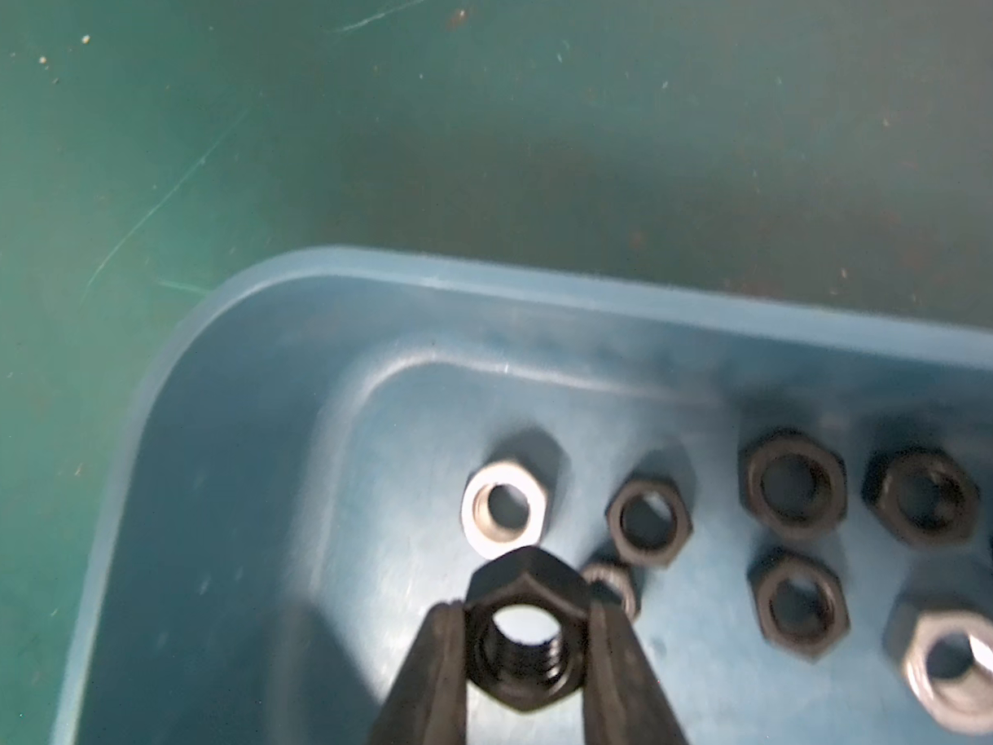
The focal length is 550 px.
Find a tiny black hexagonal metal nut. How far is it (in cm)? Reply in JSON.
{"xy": [809, 636], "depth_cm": 13.7}
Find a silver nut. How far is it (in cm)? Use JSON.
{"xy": [972, 700], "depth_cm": 13.0}
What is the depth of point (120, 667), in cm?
12.5
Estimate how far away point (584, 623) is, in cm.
9.0
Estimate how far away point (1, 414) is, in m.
0.214
